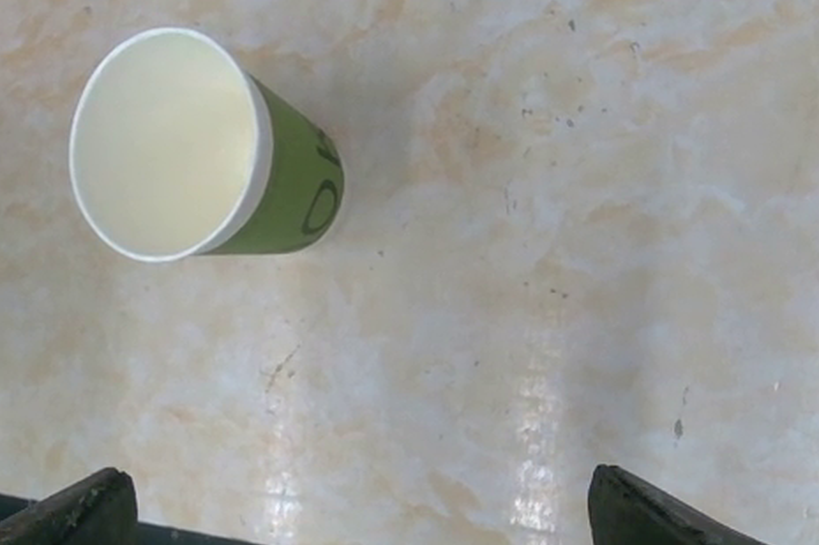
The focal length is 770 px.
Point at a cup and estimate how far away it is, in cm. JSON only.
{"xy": [207, 173], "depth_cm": 33.6}
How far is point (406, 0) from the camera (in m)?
0.363
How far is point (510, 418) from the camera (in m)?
0.355
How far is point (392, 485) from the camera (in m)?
0.380
